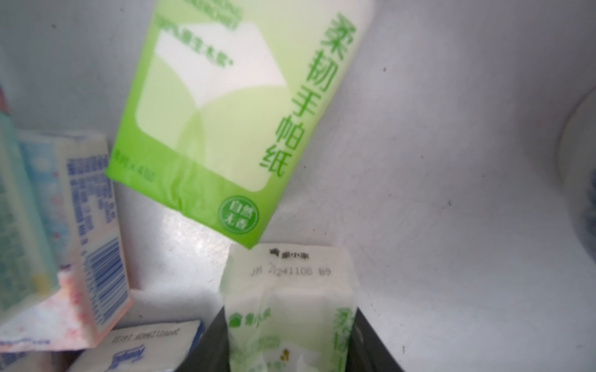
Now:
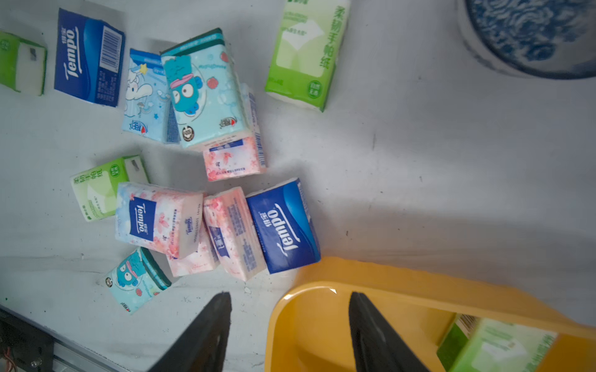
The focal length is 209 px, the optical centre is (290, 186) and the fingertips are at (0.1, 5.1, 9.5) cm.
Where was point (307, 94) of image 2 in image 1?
[220, 221]
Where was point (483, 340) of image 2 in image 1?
out of view
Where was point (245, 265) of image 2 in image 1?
out of view
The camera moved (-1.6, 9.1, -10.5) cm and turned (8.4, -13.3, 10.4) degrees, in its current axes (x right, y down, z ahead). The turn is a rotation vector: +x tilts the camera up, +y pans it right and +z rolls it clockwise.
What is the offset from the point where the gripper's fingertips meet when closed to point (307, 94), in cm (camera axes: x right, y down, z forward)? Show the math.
Match in image 1: (220, 221)
Lens distortion: small
With the camera's turn undone = (220, 221) rotated by (-8.4, 13.3, -10.4) degrees = (279, 259)
Disparity in y = 259 - 94 = 165 px
Pixels from centre = 259 - 186 = 73 px
Depth = (focal length * move down - pixels from centre * move ahead) / disparity = (209 * 9.1 - 73 * (-10.5)) / 165 = (1901.9 - (-766.5)) / 165 = 2668.4 / 165 = 16.2 cm
Right of the camera: about 1.4 cm
Down from the camera: about -6.6 cm
Offset = (right, down, depth) - fingertips = (1.4, -6.6, 16.2) - (0.1, 5.1, 9.5) = (1.3, -11.7, 6.7) cm
Would the fingertips close on that exact spot? no
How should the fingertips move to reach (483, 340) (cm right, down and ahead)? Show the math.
Match in image 1: out of view, so can't triangulate
Depth: about 16.3 cm
Right of the camera: about 15.2 cm
Down from the camera: about 11.3 cm
Offset = (right, down, depth) - fingertips = (15.2, 11.3, 16.3) - (0.1, 5.1, 9.5) = (15.1, 6.2, 6.8) cm
Would the fingertips close on that exact spot? no
